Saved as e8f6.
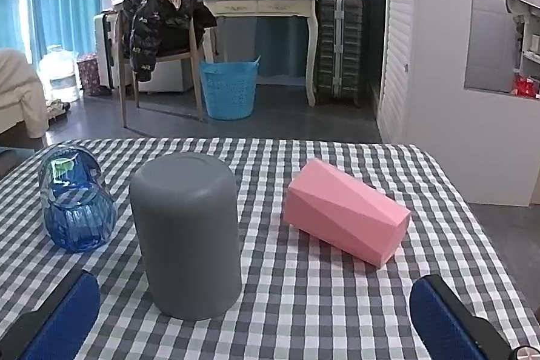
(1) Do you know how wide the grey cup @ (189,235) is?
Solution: ~2.6 in
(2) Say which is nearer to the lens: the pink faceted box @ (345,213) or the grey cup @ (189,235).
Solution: the grey cup
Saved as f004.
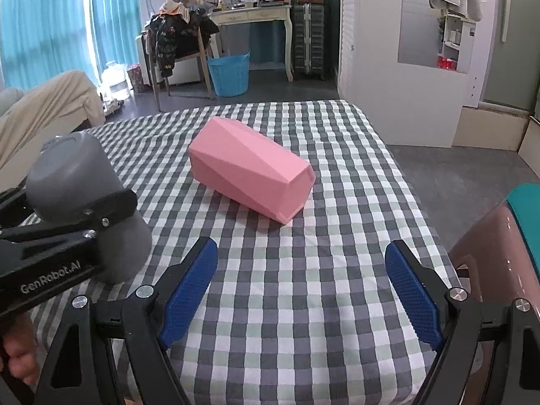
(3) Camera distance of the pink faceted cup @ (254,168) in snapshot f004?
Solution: ~7.2 in
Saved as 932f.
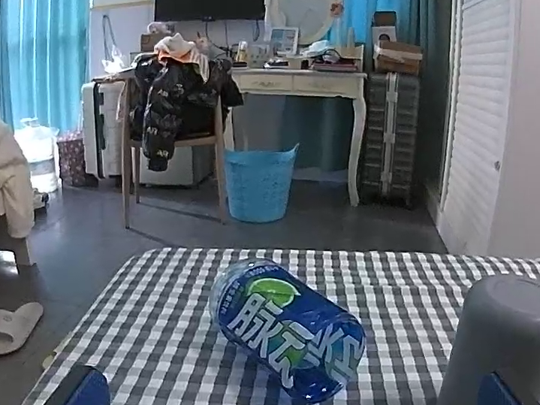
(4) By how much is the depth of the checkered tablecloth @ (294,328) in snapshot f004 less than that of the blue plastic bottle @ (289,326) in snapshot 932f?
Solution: 6.2 in
